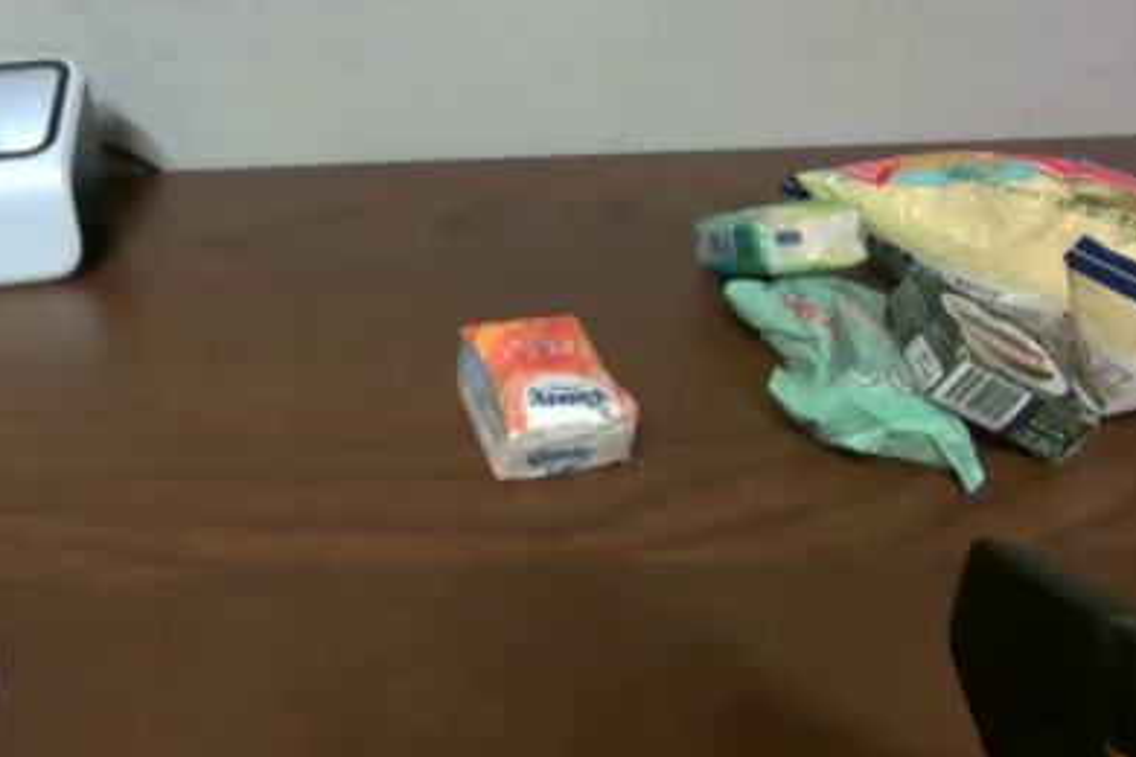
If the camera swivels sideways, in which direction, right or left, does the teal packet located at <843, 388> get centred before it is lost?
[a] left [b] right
b
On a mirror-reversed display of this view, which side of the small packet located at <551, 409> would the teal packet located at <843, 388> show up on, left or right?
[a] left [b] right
a
